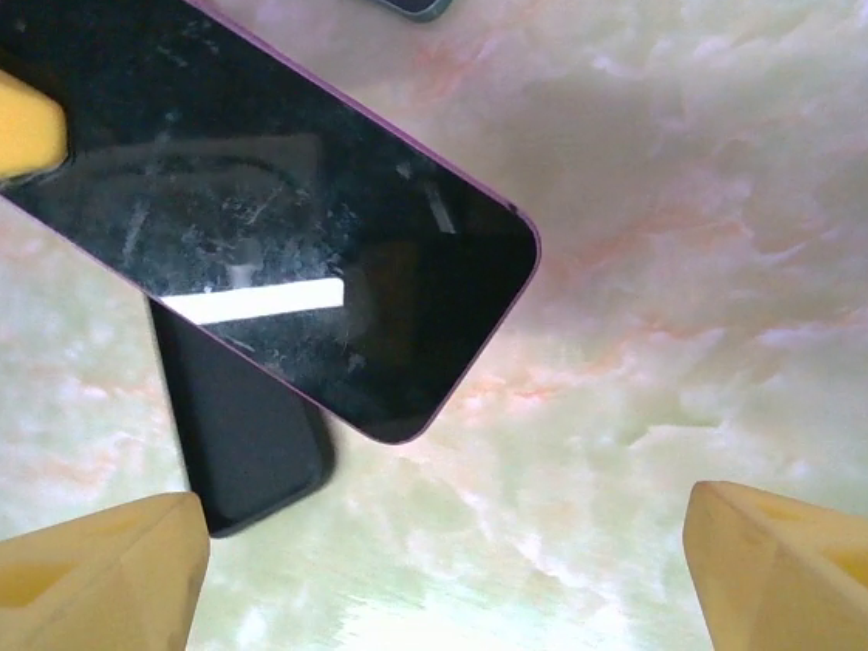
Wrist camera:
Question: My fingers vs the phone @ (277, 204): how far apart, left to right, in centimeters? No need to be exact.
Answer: Left by 4 cm

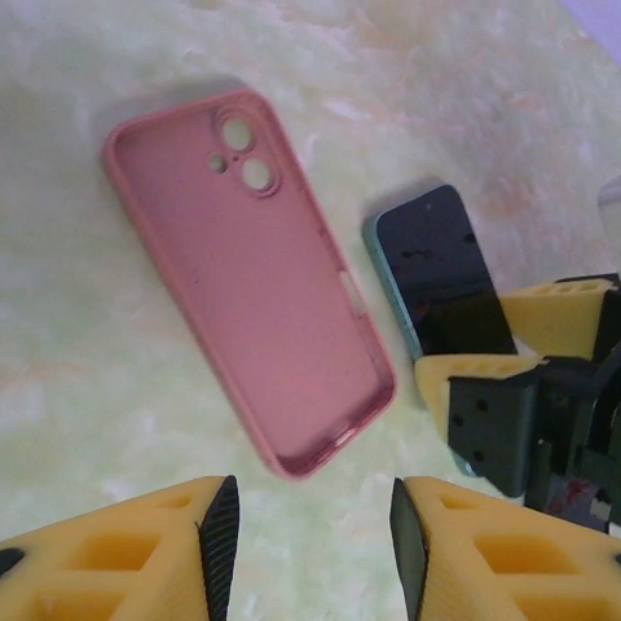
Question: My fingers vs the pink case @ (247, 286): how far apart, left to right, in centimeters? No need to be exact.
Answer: Left by 3 cm

